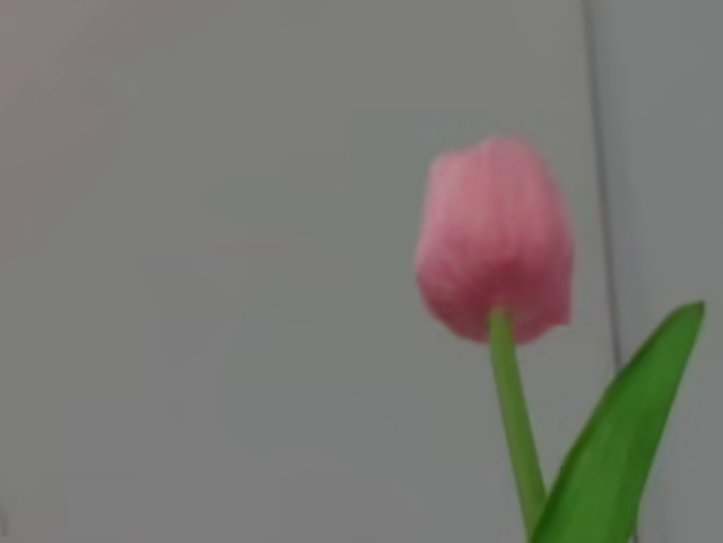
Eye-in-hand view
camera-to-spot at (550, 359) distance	725 mm
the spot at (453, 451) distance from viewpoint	705 mm
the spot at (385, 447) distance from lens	699 mm
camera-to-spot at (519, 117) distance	750 mm
